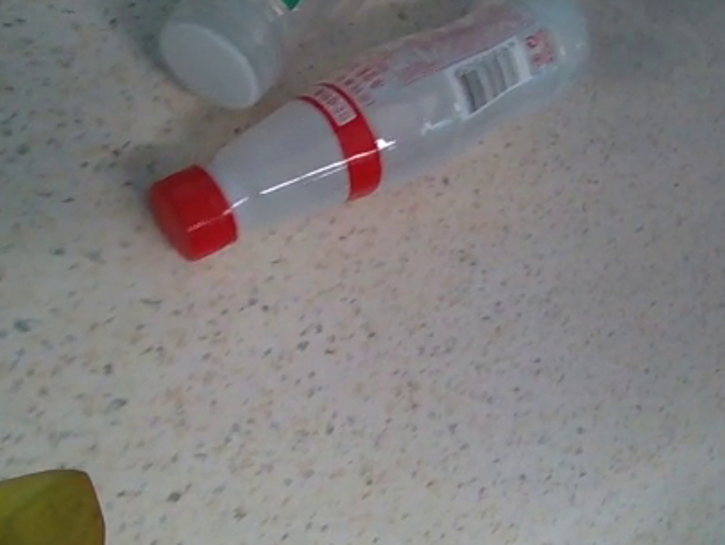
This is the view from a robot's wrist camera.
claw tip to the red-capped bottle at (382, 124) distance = 7.3 inches.
